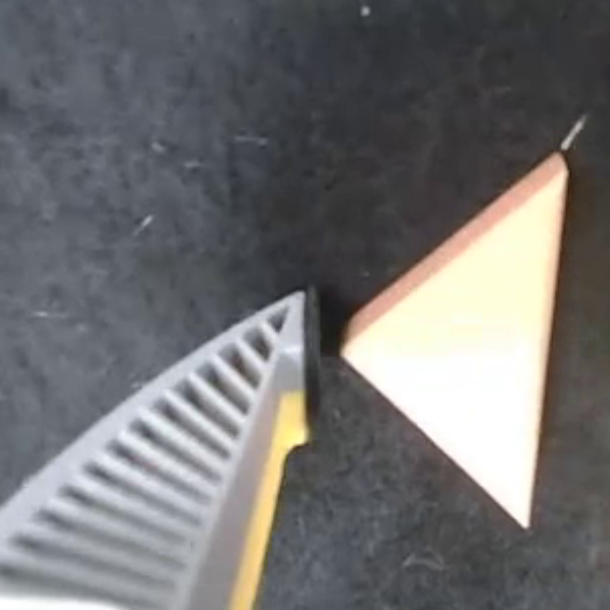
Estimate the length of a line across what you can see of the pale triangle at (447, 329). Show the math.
Real size ≈ 2.4 cm
Opposite edges: (350, 319), (548, 341)
Apparent size = √((548 - 350)² + (341 - 319)²) = 199 px
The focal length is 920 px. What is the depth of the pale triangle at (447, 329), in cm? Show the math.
Depth = focal length × real size / apparent size = 920 × 2.4 / 199 = 11.1 cm
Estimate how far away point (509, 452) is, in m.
0.117
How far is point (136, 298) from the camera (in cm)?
11.4
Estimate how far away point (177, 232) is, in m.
0.110
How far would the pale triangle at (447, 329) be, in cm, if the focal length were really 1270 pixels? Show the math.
Depth = focal length × real size / apparent size = 1270 × 2.4 / 199 = 15.3 cm
